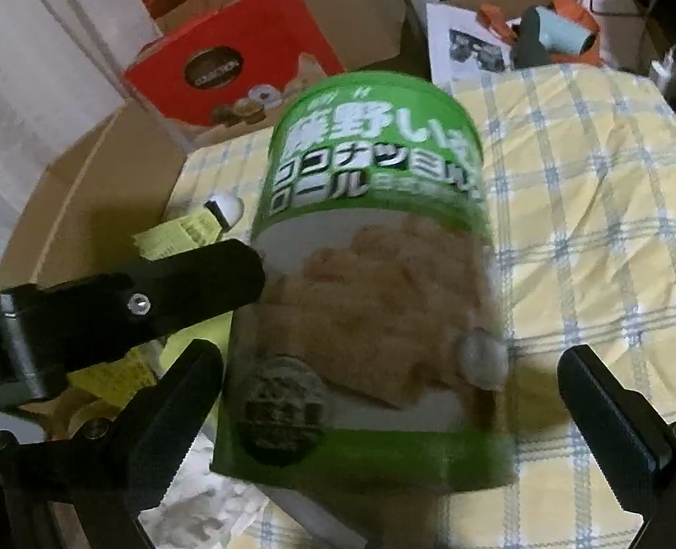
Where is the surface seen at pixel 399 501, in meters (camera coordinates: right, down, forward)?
(0.024, 0.102, 0.159)

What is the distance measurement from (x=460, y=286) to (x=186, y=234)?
0.221 meters

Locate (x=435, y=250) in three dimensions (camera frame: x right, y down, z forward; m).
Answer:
(0.028, -0.007, 0.113)

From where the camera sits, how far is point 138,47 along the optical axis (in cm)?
60.2

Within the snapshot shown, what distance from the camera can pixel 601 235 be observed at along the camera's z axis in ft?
0.539

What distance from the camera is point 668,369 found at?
0.408ft

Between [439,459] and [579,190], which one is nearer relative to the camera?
[439,459]

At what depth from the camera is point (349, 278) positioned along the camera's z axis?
10.7cm

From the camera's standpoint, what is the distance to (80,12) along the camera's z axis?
0.457m

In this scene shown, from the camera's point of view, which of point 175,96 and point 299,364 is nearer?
point 299,364

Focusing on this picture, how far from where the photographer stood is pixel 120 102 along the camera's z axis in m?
0.512

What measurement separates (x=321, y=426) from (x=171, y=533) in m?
0.147

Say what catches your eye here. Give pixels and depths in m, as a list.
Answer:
- yellow checked cloth (598,211): 0.170 m

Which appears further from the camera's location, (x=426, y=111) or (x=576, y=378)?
(x=426, y=111)

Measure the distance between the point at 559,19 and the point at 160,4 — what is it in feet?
2.177

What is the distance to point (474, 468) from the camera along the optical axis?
0.091 meters

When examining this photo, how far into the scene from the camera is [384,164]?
0.123 m

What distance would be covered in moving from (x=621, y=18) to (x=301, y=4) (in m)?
0.496
